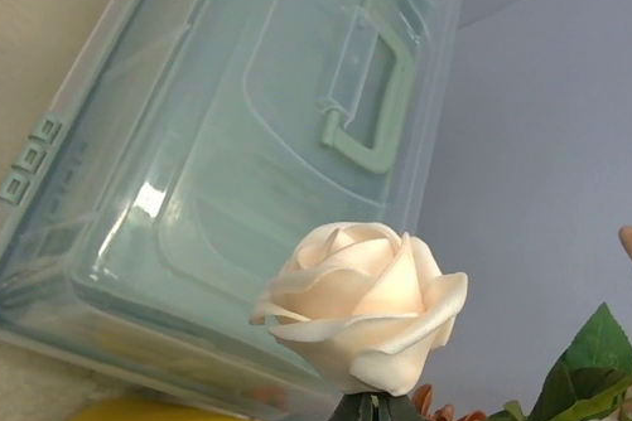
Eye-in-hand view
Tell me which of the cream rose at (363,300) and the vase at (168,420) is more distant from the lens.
vase
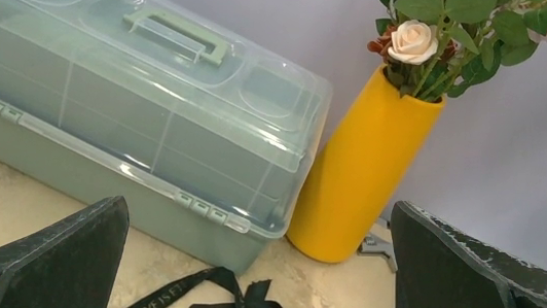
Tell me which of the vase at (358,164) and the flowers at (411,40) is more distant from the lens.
vase
